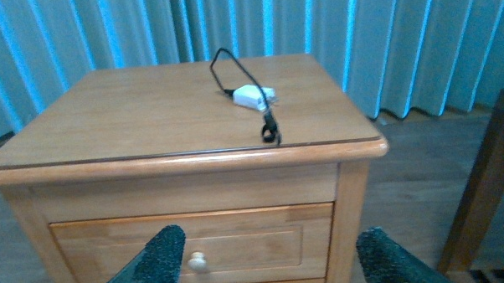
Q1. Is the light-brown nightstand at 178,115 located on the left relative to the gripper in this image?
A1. Yep.

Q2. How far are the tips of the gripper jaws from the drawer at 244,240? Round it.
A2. 0.36 m.

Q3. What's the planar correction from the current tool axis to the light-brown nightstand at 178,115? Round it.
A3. Left by 0.09 m, down by 0.11 m.

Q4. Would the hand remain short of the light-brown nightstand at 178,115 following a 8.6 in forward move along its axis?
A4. Yep.

